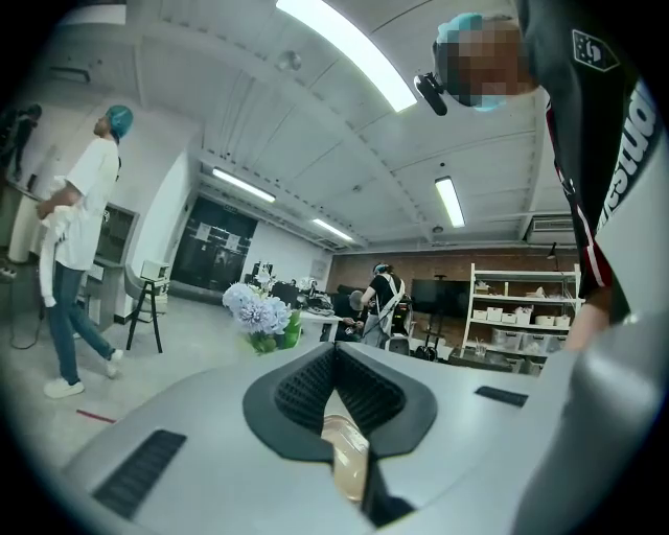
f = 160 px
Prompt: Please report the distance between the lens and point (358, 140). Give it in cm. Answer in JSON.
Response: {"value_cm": 176}

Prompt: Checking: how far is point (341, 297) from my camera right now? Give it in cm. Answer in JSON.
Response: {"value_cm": 248}

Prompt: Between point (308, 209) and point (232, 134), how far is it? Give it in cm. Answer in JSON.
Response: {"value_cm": 241}

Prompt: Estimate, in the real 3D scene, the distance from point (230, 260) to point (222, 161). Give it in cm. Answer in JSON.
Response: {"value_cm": 299}

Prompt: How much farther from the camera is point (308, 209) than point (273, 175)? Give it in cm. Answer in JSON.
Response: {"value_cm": 106}

